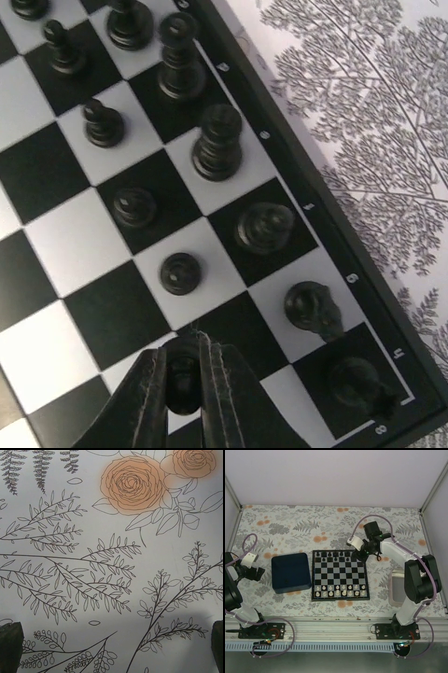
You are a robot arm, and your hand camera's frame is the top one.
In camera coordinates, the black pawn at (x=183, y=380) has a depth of 9.2 centimetres.
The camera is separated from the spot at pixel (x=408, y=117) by 18.1 centimetres.
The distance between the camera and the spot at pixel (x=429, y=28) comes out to 18.5 centimetres.
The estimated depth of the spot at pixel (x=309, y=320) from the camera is 13.6 centimetres.
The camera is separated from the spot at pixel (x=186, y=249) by 15.1 centimetres.
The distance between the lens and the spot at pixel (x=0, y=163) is 15.0 centimetres.
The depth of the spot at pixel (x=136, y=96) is 15.6 centimetres.
